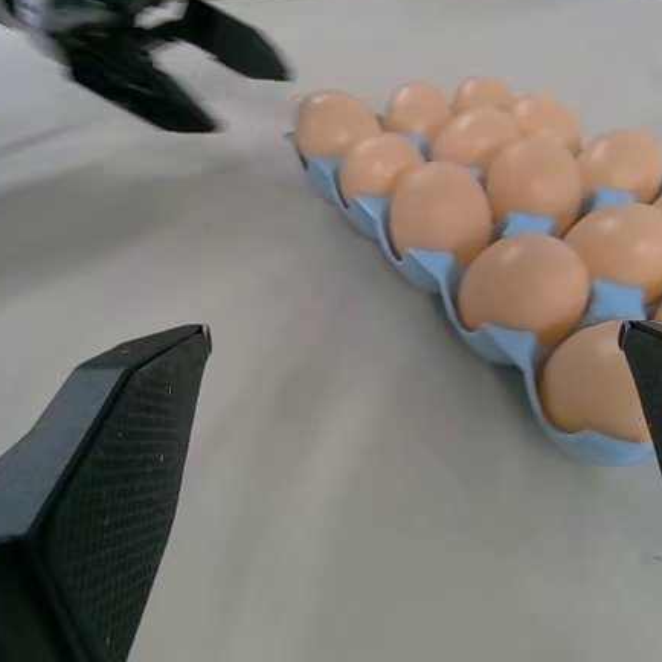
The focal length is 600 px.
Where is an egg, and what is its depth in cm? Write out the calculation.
Location: (527, 284)
Edge pixels: (464, 273), (588, 300)
Size in pixels = √((588 - 464)² + (300 - 273)²) = 127 px
Real size ≈ 4.4 cm
Distance = focal length · real size / size in pixels = 600 · 4.4 / 127 = 20.8 cm
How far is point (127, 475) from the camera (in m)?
0.070
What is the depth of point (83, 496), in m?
0.062
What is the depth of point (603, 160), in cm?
28.5
